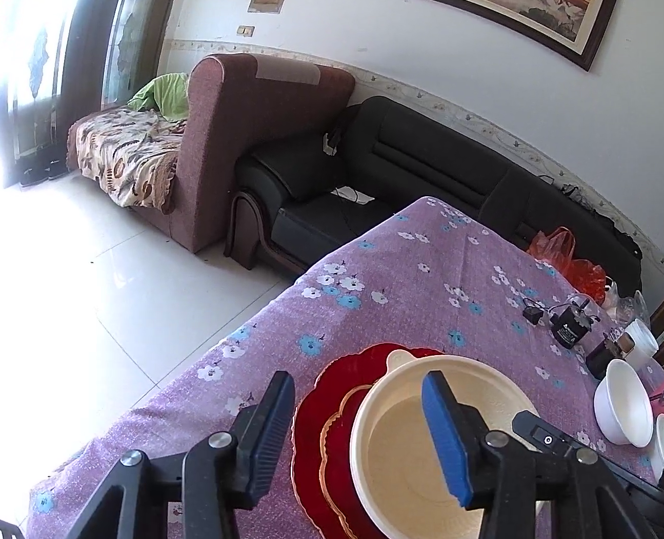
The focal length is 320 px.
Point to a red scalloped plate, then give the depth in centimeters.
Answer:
[324,412], 20.1 centimeters

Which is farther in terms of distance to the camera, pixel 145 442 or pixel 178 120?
pixel 178 120

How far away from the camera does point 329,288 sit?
1.138 feet

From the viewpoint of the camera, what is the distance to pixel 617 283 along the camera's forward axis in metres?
1.094

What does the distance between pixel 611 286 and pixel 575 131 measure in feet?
2.744

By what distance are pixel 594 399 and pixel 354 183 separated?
140.1cm

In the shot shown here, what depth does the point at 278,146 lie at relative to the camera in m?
1.331

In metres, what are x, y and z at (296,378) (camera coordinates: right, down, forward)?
(-0.030, 0.089, 0.248)

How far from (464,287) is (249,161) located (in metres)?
1.081

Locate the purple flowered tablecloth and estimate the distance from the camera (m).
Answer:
[385, 278], 0.388 m

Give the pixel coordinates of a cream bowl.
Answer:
(411,458)

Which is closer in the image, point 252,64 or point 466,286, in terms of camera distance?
point 466,286

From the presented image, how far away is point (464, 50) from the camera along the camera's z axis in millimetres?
1292

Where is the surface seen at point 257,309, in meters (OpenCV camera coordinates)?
(-0.321, 0.168, 1.315)

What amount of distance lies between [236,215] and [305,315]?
46.78 inches

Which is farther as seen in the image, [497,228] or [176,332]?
[497,228]

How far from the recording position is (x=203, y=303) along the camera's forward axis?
4.114 feet

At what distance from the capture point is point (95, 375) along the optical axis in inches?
33.25

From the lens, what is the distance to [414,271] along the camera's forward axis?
1.408 ft

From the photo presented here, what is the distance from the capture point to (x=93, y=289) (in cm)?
110.8
